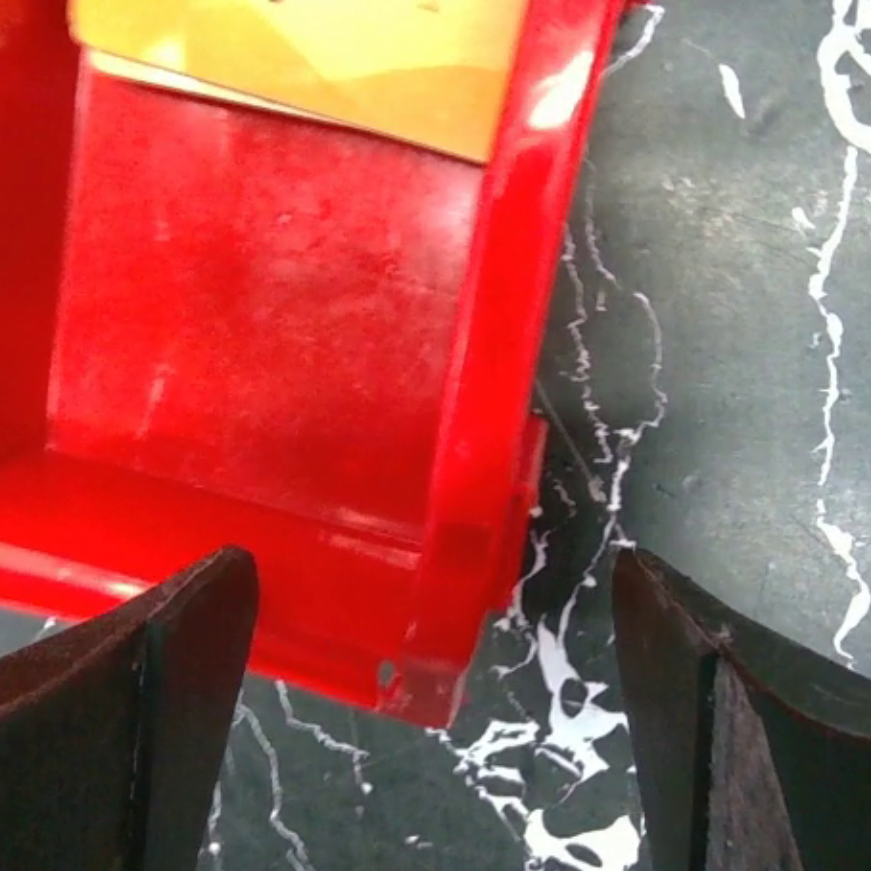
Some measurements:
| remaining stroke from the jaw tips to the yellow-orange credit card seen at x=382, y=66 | 0.068 m |
